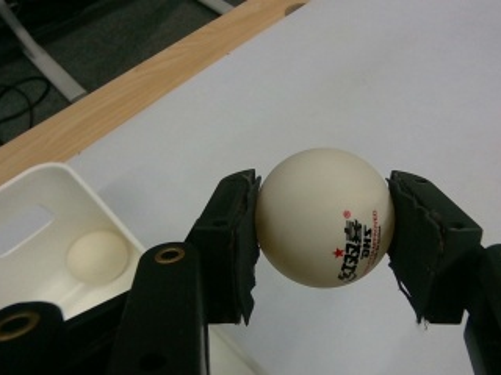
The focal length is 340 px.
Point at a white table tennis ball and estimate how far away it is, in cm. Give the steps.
Position in the image: (99, 253)
Endpoints: (79, 237), (118, 276)
Size in pixels = √((118 − 79)² + (276 − 237)²) = 55 px
Physical size ≈ 4.0 cm
Depth = focal length × physical size ÷ size in pixels = 340 × 4.0 ÷ 55 = 24.7 cm
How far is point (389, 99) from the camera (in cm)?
36.2
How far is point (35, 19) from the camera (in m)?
1.60
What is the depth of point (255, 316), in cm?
24.6
